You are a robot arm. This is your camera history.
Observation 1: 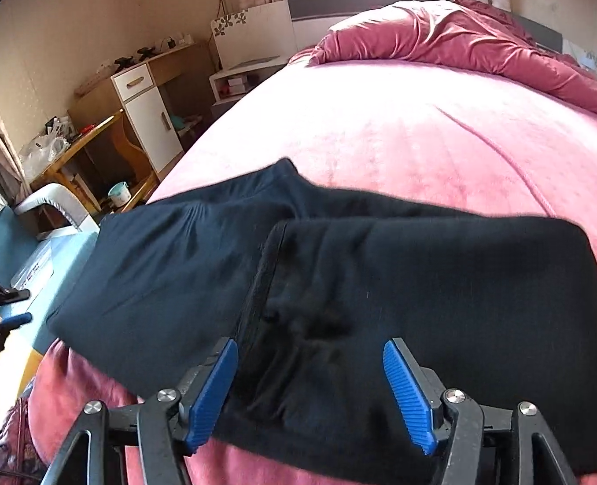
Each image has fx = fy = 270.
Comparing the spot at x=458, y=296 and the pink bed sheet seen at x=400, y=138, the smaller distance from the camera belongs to the spot at x=458, y=296.
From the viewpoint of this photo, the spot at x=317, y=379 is 140 mm away.
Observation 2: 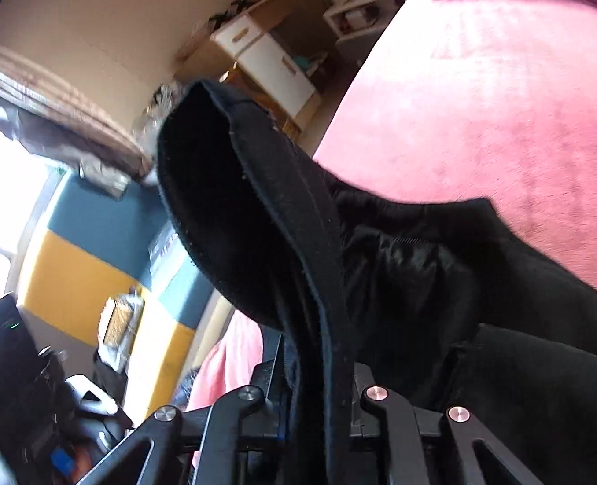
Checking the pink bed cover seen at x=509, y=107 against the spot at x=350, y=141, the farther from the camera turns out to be the spot at x=350, y=141.
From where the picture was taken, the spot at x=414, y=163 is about 246 mm away.
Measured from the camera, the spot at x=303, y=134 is 1357 mm away.
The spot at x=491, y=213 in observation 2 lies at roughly 160 mm from the camera.
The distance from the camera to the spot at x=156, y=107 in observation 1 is 1229 mm.
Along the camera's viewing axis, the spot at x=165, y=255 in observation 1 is 247 mm out.
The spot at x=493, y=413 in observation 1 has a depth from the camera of 57 mm.
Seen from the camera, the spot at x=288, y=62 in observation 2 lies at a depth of 1236 mm.
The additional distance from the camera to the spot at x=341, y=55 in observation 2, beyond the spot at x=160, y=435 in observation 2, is 1234 mm.
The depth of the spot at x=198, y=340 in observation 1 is 180 mm.
